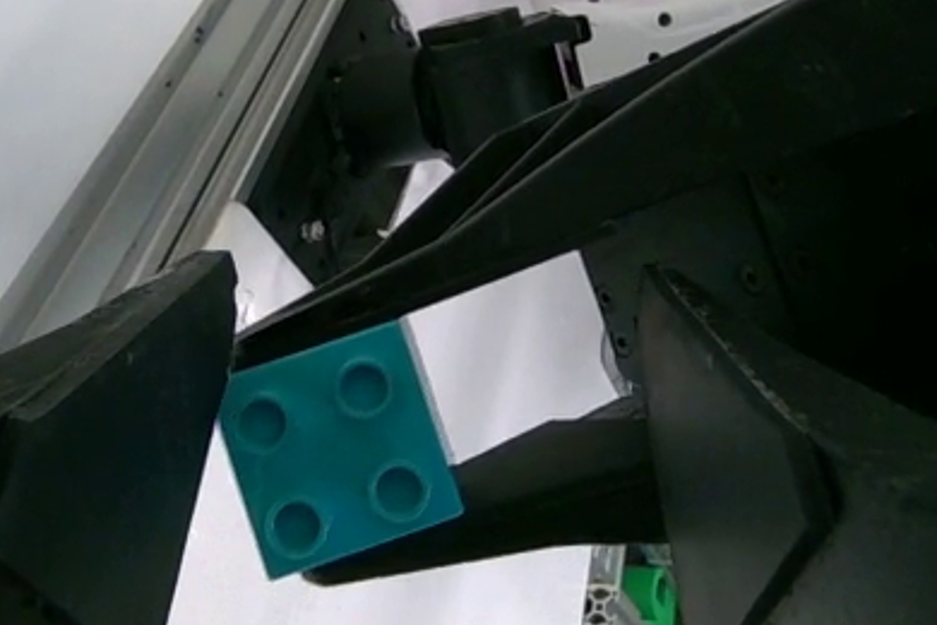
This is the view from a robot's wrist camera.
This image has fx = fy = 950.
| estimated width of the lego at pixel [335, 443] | 0.031 metres |
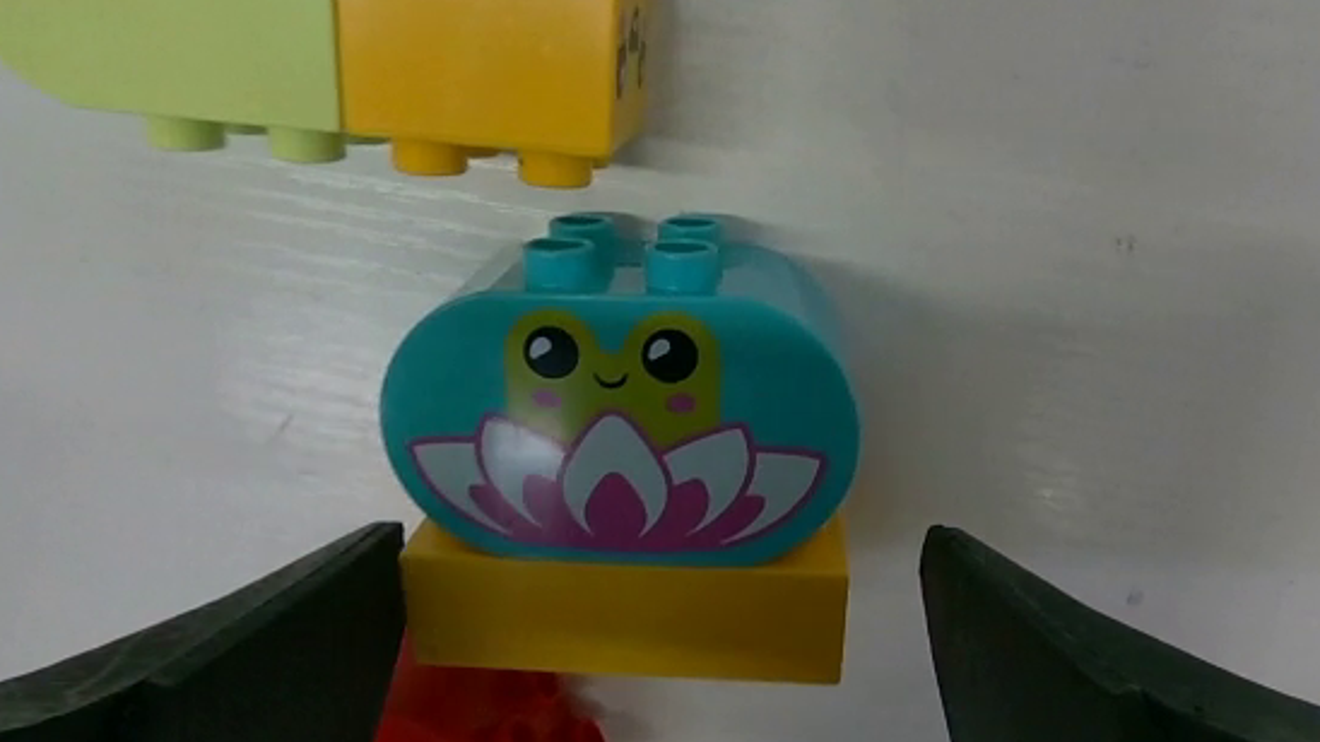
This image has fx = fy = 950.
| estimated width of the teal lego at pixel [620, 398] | 0.059 metres |
